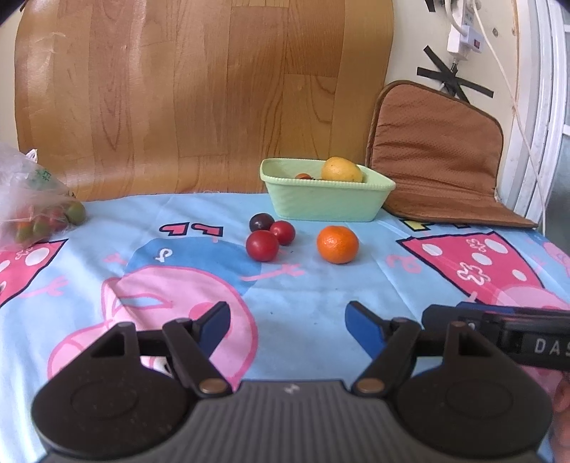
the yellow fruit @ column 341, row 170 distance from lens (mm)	383
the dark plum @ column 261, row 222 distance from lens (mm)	273
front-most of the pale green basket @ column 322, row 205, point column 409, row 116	pale green basket @ column 322, row 205
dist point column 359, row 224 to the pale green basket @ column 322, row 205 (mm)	53
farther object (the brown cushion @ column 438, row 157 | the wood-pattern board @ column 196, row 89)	brown cushion
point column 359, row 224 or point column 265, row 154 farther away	point column 265, row 154
